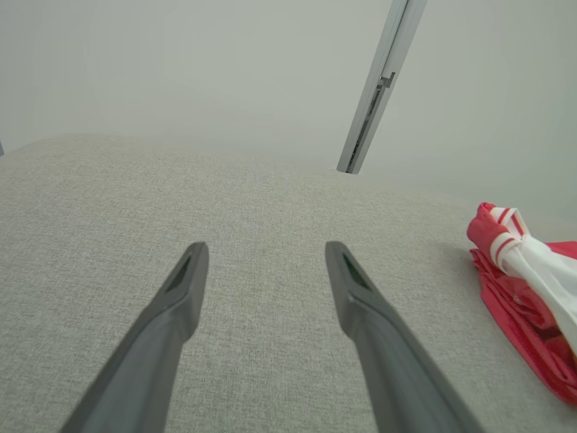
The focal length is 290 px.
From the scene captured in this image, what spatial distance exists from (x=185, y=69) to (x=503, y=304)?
29.87 inches

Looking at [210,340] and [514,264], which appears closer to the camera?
[210,340]

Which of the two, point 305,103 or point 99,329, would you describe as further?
point 305,103

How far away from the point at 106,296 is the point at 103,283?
13mm

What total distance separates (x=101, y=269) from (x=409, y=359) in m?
0.222

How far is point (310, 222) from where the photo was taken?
31.8 centimetres

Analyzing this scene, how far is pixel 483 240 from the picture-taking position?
0.910 feet

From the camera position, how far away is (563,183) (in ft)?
2.923

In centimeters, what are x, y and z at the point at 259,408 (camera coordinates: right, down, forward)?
(-1.6, 10.9, 16.0)

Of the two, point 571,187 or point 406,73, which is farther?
point 571,187

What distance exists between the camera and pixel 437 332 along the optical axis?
0.230 meters

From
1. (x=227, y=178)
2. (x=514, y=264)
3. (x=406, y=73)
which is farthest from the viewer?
(x=406, y=73)

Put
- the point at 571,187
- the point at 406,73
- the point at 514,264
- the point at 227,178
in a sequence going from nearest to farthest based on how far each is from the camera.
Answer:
the point at 514,264, the point at 227,178, the point at 406,73, the point at 571,187

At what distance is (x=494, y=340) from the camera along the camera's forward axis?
23.5cm

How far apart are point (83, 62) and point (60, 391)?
2.664ft

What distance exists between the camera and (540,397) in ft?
0.669

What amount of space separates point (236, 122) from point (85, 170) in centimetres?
49.6

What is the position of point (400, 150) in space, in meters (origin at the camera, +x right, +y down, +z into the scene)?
(0.306, -0.182, 0.833)

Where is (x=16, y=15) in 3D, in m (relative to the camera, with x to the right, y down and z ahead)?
(-0.625, -0.466, 0.627)

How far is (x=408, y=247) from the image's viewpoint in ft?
1.034

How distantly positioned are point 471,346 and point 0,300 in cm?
33.6

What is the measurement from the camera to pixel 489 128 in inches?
31.49

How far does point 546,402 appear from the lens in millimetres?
202
